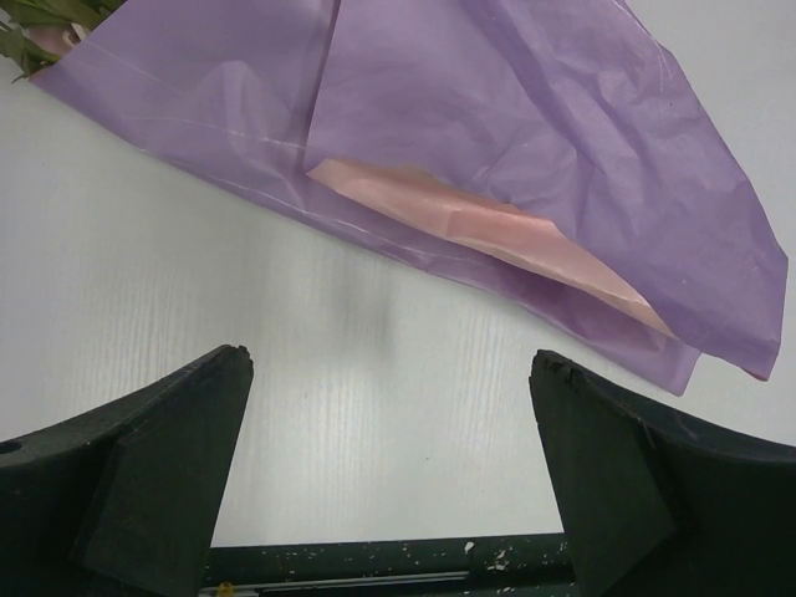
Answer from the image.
The gripper's remaining advance to be level with the bouquet at 524,149 is 0.13 metres.
Horizontally, the bouquet at 524,149 is offset from the gripper to the right.
